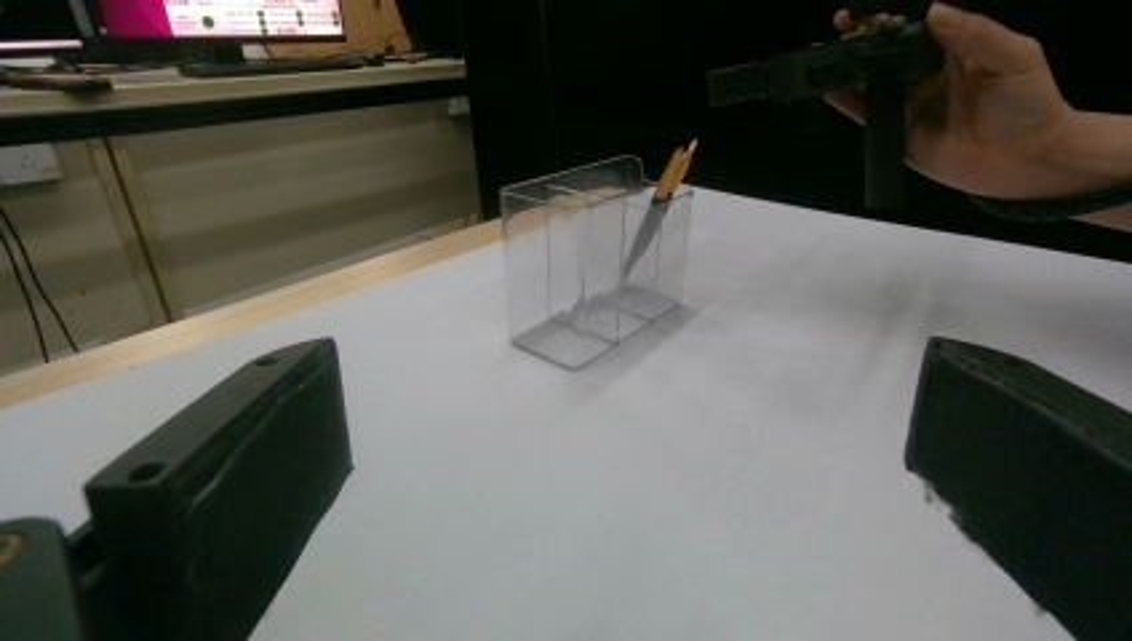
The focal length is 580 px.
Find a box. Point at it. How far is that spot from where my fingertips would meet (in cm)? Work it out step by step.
Where the fingertips would meet: at (616, 359), depth: about 11.4 cm
Box: at (596, 241), depth: about 32.0 cm
Ahead = object depth - fingertip depth = 32.0 - 11.4 = 20.6 cm
Right of the fingertips: about 0.7 cm
Down from the fingertips: about -5.2 cm
Straight-line distance = sqrt(ahead^2 + right^2 + down^2) = sqrt(20.6^2 + 0.7^2 + (-5.2)^2) = 21.3 cm
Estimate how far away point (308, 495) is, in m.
0.076
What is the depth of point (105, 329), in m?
1.256
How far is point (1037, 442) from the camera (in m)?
0.073
